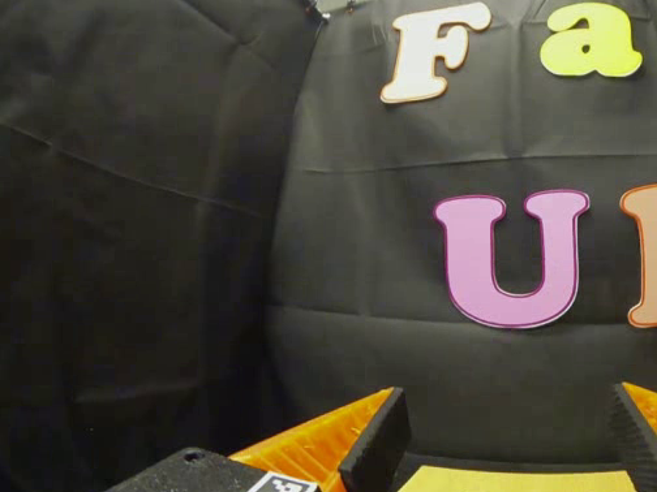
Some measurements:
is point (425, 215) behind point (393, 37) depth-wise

No.

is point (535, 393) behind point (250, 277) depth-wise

No.

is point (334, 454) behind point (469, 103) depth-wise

No.

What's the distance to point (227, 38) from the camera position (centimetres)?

80.0

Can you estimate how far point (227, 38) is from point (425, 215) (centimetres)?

62.4

